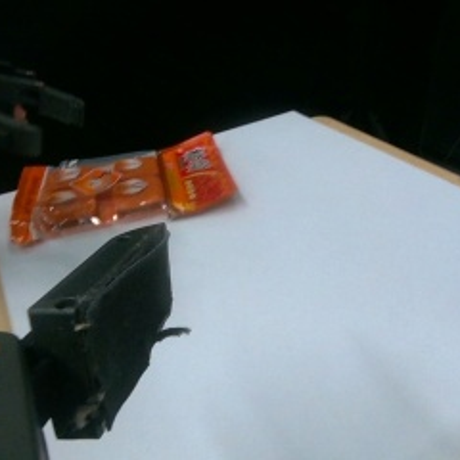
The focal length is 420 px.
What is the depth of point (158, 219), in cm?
49.1
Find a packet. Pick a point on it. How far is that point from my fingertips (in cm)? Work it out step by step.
Where the fingertips would meet: at (323, 253), depth ≈ 11.2 cm
Packet: at (77, 196), depth ≈ 49.9 cm
Ahead = object depth − fingertip depth = 49.9 − 11.2 = 38.7 cm
Right of the fingertips ≈ -26.4 cm
Down from the fingertips ≈ -4.6 cm
Distance = √(ahead² + right² + down²) = √(38.7² + (-26.4)² + (-4.6)²) = 47.1 cm
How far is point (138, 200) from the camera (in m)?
0.49
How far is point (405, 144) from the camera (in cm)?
177.4
